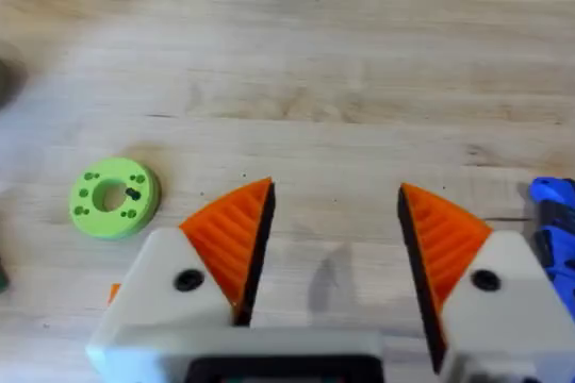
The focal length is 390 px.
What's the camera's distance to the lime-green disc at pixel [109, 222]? 0.401 m
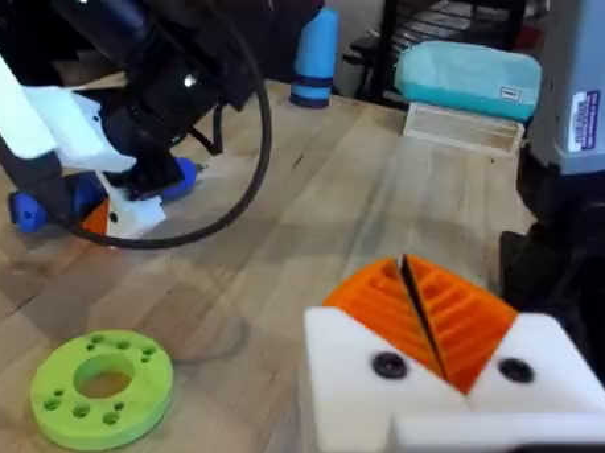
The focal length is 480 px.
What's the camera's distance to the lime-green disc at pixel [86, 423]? 0.293 m
